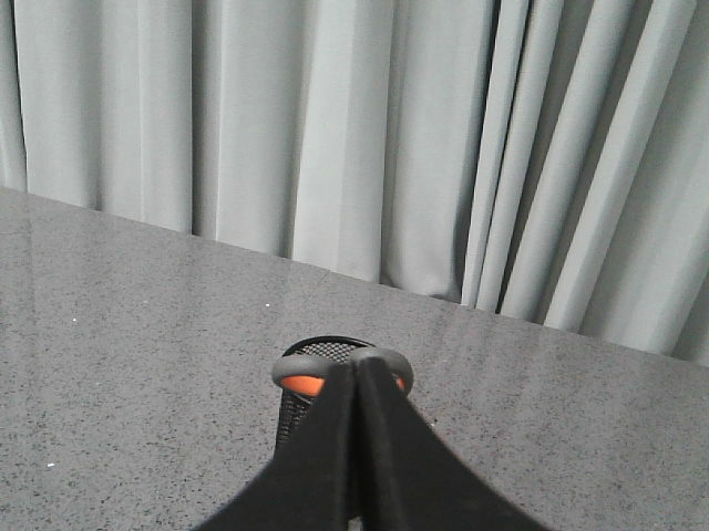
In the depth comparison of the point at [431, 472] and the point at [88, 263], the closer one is the point at [431, 472].
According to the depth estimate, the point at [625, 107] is 62.3 centimeters from the camera.
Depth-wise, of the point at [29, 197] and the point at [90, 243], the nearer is the point at [90, 243].
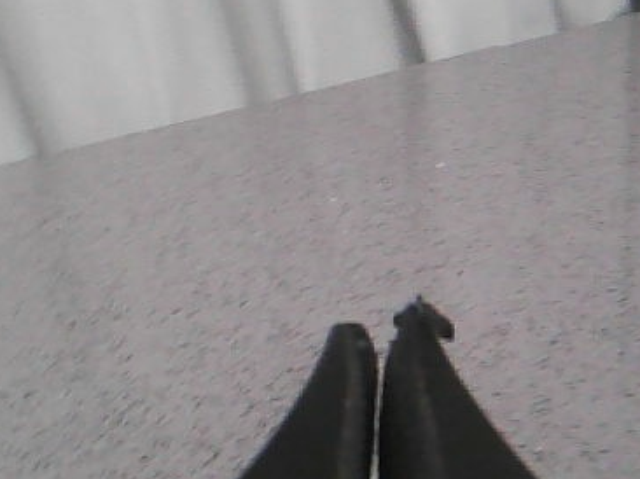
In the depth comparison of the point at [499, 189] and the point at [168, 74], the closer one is the point at [499, 189].
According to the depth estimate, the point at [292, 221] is 47.5 centimeters from the camera.
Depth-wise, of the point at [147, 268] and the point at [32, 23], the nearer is the point at [147, 268].
